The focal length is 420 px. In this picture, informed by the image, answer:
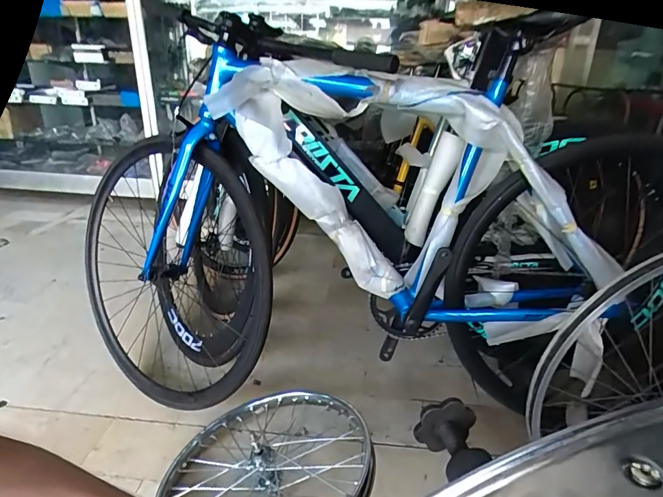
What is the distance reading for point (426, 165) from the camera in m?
1.215

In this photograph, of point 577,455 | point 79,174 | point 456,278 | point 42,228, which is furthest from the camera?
point 79,174

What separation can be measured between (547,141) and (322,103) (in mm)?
507

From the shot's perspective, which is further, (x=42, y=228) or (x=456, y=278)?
(x=42, y=228)

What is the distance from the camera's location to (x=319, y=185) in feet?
2.860

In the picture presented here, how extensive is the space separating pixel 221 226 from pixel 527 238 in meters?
0.838

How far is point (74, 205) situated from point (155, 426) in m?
1.690

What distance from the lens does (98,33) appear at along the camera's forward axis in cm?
229.4

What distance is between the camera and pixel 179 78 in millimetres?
2296

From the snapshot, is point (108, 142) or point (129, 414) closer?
point (129, 414)

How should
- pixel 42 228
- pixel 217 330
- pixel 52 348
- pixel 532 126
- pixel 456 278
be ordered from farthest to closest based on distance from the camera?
pixel 42 228 > pixel 52 348 > pixel 217 330 > pixel 456 278 > pixel 532 126

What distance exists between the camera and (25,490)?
0.275m

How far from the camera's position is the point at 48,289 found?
5.128 feet

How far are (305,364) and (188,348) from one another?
33.6cm

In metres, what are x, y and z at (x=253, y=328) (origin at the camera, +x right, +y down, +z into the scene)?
(-0.164, 0.167, 0.880)

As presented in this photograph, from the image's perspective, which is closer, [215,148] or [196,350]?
[215,148]

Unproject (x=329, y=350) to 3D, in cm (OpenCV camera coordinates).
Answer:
(-0.7, 29.8, 122.4)

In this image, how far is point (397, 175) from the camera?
1718mm

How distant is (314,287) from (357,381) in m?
0.513

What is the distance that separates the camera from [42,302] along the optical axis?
57.87 inches

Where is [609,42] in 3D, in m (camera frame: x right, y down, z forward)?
(1.282, -0.947, 1.935)

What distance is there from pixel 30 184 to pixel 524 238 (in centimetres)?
256.8

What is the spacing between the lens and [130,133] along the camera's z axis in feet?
7.680
